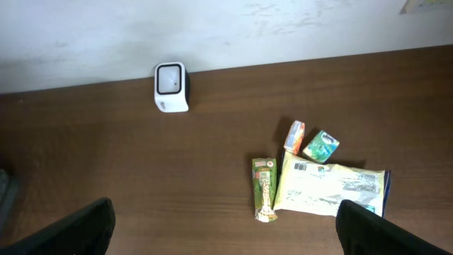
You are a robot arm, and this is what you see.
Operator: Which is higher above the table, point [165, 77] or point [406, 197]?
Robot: Point [165, 77]
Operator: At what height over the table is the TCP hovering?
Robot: 473 millimeters
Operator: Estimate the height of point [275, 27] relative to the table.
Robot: 138 millimeters
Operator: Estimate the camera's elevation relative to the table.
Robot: 573 millimeters
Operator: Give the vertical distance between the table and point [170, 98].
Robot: 61 millimeters
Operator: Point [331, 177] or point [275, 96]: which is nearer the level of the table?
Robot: Point [275, 96]
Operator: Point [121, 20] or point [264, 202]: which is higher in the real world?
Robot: Point [121, 20]
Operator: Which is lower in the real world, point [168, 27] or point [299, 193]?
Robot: Point [299, 193]
